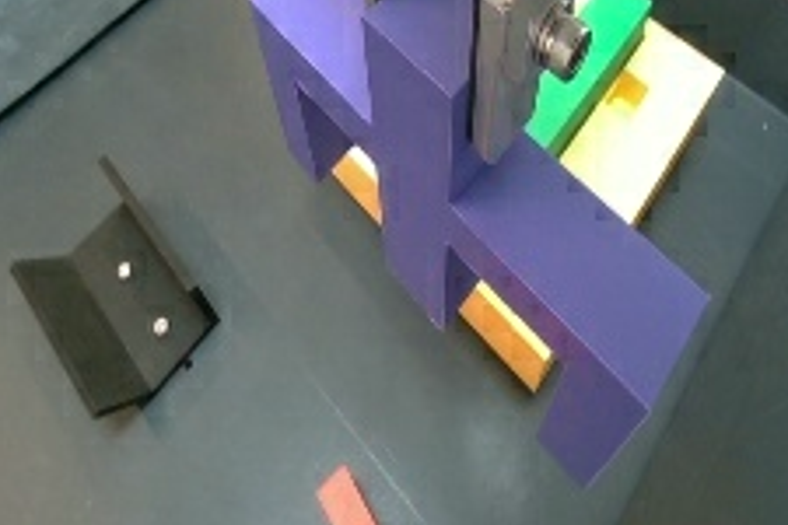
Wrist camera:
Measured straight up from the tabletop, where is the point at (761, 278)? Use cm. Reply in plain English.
Relative to the tabletop, the height of the point at (761, 278) is 2.1 cm.
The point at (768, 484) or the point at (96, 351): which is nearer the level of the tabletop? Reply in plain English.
The one that's lower is the point at (96, 351).
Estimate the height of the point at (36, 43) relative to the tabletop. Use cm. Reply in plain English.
Relative to the tabletop, the height of the point at (36, 43) is 2.1 cm.
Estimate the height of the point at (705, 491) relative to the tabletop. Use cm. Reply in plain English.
Measured up from the tabletop, the point at (705, 491) is at 4.0 cm.
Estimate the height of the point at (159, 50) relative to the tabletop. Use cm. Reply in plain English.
Relative to the tabletop, the height of the point at (159, 50) is 0.0 cm.
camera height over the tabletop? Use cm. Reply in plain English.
The lens's height over the tabletop is 37.7 cm.
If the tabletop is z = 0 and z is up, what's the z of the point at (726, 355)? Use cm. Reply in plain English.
The point at (726, 355) is 2.2 cm above the tabletop.
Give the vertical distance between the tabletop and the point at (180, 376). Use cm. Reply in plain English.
Measured up from the tabletop, the point at (180, 376) is at 0.0 cm.
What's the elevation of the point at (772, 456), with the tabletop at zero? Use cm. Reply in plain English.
Measured up from the tabletop, the point at (772, 456) is at 6.0 cm.
